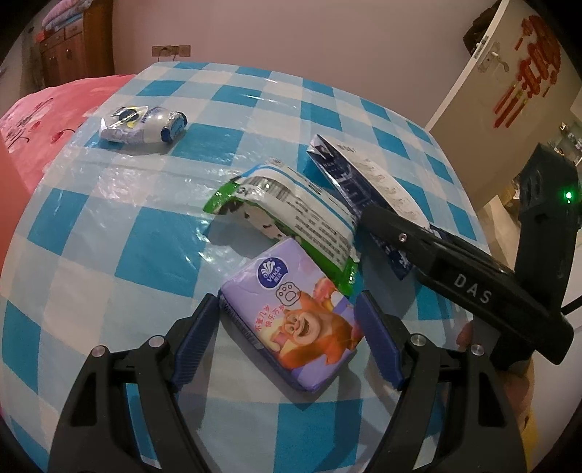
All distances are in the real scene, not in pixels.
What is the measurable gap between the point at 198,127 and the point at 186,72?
179mm

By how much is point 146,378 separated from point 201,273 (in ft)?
0.272

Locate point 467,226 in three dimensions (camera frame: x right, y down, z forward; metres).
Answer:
(0.267, -0.017, 0.252)

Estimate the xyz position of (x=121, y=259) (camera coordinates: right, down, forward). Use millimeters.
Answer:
(-109, 14, 116)

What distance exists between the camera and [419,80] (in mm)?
916

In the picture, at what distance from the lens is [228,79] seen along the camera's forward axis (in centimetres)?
26.3

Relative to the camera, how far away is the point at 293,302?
10.9 cm

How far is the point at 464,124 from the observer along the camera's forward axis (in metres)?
0.756

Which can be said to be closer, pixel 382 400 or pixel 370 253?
pixel 382 400

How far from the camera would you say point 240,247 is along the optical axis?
0.145m

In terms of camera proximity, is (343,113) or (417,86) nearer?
(343,113)

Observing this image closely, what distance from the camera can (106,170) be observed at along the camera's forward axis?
0.141 metres

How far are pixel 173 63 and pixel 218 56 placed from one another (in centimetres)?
117.6

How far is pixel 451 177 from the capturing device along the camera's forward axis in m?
0.312

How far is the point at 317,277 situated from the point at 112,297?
12.6 cm

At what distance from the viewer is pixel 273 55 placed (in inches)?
39.88

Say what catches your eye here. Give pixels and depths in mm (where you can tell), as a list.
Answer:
- pink bed (44,109)
- purple tissue pack (295,320): 105 mm
- door (484,73)
- crushed small bottle (142,124): 151 mm

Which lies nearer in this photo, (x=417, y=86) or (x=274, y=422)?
(x=274, y=422)
